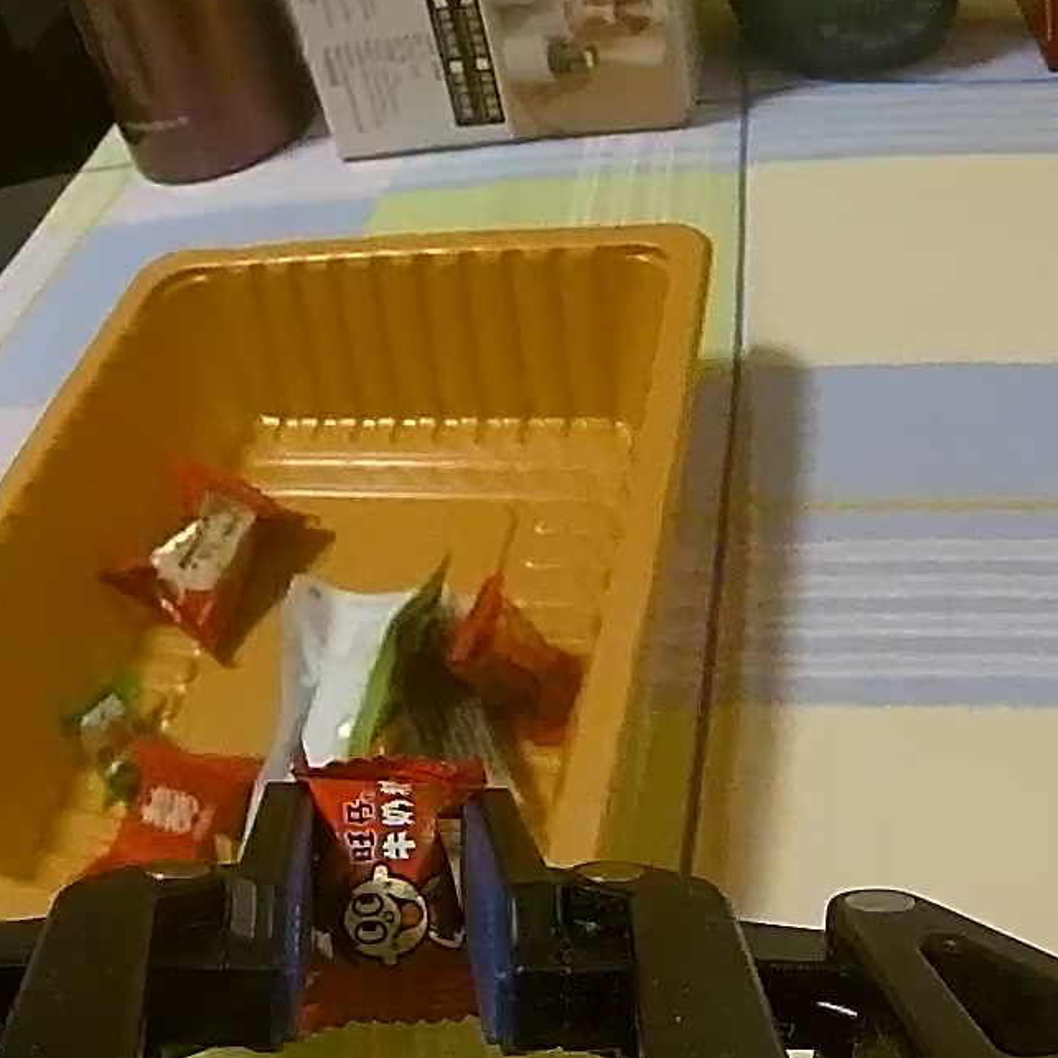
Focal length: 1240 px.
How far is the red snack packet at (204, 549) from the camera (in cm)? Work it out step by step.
Actual size ≈ 5.1 cm
Edge pixels: (164, 614), (246, 483)
Apparent size = √((246 − 164)² + (614 − 483)²) = 155 px
Distance from the camera = focal length × actual size / apparent size = 1240 × 5.1 / 155 = 40.8 cm
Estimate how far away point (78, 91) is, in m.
0.88
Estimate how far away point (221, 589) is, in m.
0.39
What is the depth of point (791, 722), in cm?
31.8
